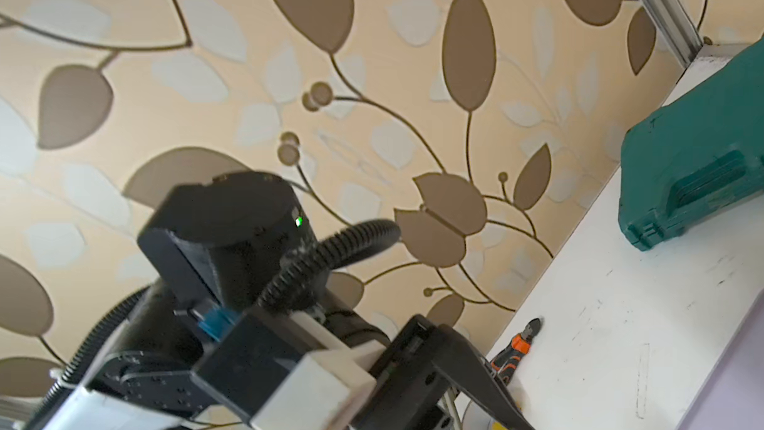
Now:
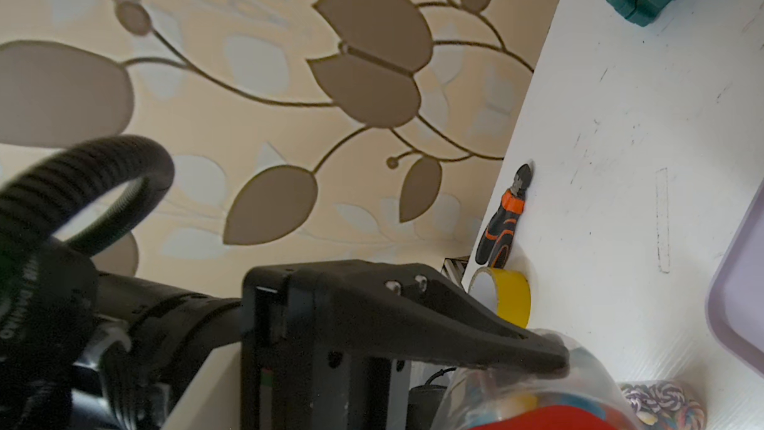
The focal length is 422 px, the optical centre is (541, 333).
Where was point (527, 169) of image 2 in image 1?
[538, 322]
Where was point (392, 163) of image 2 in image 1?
[427, 292]
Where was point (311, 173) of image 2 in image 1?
[363, 283]
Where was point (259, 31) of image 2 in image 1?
[369, 183]
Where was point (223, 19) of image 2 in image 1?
[347, 170]
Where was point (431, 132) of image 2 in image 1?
[465, 278]
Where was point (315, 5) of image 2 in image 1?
[414, 178]
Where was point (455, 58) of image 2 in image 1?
[499, 234]
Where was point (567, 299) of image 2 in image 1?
[555, 427]
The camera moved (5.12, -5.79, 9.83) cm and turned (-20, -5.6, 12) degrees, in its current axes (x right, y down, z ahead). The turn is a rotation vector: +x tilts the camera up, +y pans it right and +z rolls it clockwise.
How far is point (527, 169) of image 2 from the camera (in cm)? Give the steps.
In image 1: (538, 322)
Lens distortion: small, but non-square pixels can throw off triangulation
Estimated depth ≈ 53.6 cm
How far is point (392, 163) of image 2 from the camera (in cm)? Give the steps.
In image 1: (427, 292)
Lens distortion: small, but non-square pixels can throw off triangulation
Estimated depth ≈ 62.6 cm
